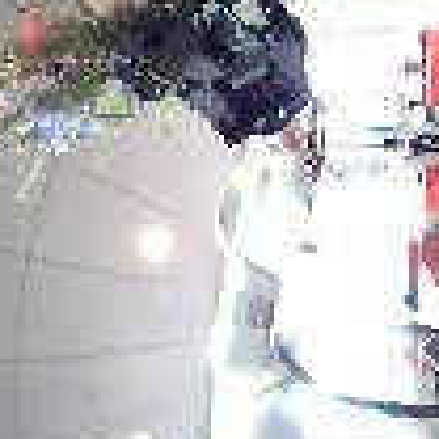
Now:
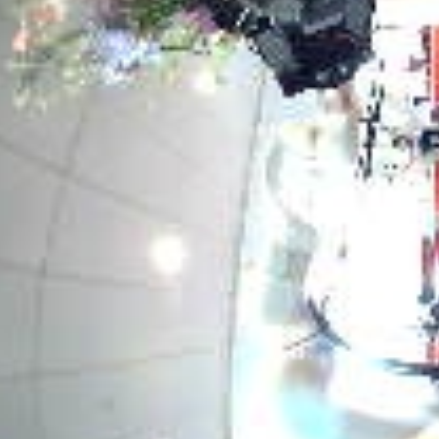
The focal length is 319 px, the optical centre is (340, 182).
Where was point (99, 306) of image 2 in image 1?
[84, 294]
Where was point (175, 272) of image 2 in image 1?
[161, 261]
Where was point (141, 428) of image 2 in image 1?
[123, 422]
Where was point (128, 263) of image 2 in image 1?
[117, 252]
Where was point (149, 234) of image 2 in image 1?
[137, 222]
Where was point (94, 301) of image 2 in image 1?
[80, 290]
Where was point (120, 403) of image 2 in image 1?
[102, 394]
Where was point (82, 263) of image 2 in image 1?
[69, 250]
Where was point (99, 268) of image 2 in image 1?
[86, 255]
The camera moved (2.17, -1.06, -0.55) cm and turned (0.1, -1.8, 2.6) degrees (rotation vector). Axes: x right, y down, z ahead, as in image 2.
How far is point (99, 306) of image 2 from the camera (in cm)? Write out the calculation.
Same point in image 1: (84, 294)
Lens distortion: too large to triangulate
Estimated depth: about 159.6 cm
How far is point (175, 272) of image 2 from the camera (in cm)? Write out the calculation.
Same point in image 1: (161, 261)
Lens distortion: too large to triangulate
Estimated depth: about 233.4 cm
